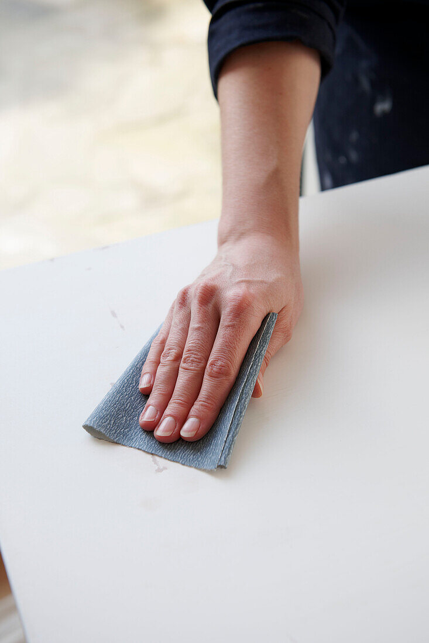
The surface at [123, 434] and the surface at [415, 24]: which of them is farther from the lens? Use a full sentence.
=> As for the surface at [123, 434] and the surface at [415, 24], the farther away is the surface at [415, 24].
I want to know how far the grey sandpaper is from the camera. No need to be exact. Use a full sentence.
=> The depth at the grey sandpaper is 0.50m.
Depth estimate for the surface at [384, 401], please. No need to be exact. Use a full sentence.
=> The camera sees the surface at [384, 401] at a depth of 0.51m.
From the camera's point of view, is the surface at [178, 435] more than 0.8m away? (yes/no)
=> no
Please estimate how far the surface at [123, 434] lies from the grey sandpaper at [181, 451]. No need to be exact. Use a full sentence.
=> The real-world distance between the surface at [123, 434] and the grey sandpaper at [181, 451] is approximately 0.04m.
